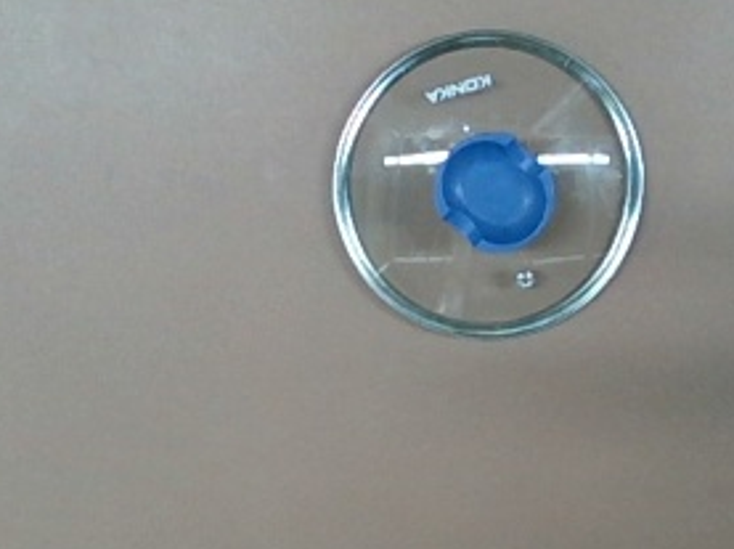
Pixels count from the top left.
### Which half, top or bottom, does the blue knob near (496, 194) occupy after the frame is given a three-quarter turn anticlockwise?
Bottom

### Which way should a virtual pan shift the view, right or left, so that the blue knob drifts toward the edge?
Left

